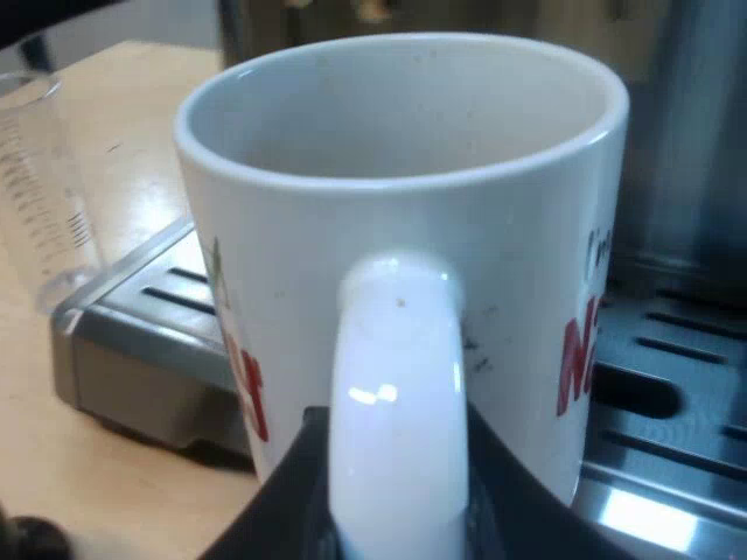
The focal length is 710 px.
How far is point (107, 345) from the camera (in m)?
0.279
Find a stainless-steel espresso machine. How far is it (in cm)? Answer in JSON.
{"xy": [662, 487], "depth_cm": 20.3}
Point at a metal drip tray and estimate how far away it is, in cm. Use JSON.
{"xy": [141, 362], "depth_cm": 27.3}
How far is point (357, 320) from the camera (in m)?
0.097
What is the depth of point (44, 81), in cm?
34.3
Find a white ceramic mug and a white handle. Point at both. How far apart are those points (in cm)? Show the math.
White ceramic mug: pixel (403, 195), depth ≈ 10.5 cm
White handle: pixel (398, 431), depth ≈ 8.5 cm
Offset in the image plane ≈ 3.1 cm
Depth offset = 10.5 - 8.5 = 2.0 cm
Distance = √(offset in the image plane² + depth offset²) = √(3.1² + 2.0²) = 3.7 cm
